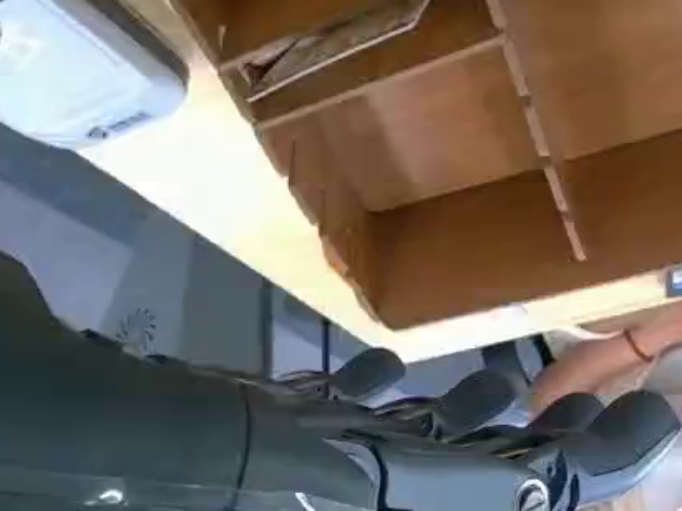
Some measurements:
distance from camera to the sensor at [75, 70]: 339 millimetres
the box at [623, 22] depth from viewpoint: 267 millimetres
viewer distance to the spot at pixel [238, 206]: 511 millimetres
